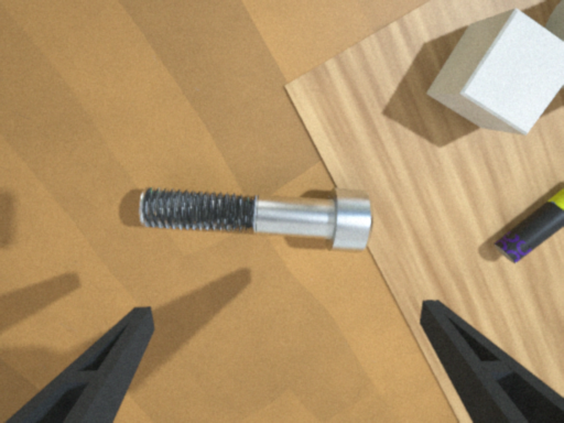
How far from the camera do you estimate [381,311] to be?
21.3 cm

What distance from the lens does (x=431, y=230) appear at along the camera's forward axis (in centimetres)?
19.6

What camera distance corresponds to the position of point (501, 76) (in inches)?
5.50

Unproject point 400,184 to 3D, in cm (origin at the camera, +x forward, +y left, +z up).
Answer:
(18.8, -6.2, 1.4)

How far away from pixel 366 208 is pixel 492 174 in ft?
0.256

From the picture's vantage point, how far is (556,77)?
141 mm

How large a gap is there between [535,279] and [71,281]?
264 mm

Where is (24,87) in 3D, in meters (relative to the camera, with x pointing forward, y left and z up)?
(0.169, 0.121, 0.058)

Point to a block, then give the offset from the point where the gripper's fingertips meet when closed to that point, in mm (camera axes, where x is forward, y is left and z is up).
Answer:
[502, 73], offset (30, -84, 85)

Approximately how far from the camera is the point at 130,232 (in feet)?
0.635

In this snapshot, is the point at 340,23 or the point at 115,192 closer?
the point at 340,23

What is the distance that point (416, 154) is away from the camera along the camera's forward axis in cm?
18.3

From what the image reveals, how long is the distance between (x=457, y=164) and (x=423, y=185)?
20mm

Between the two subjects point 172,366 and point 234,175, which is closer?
point 234,175

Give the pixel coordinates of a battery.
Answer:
(533, 229)

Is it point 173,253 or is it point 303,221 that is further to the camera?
point 173,253

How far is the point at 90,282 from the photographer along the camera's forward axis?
202 mm

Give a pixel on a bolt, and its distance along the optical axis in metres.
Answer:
(266,215), 0.165 metres

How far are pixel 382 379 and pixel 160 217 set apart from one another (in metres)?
0.171

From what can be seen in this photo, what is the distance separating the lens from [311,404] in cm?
23.4
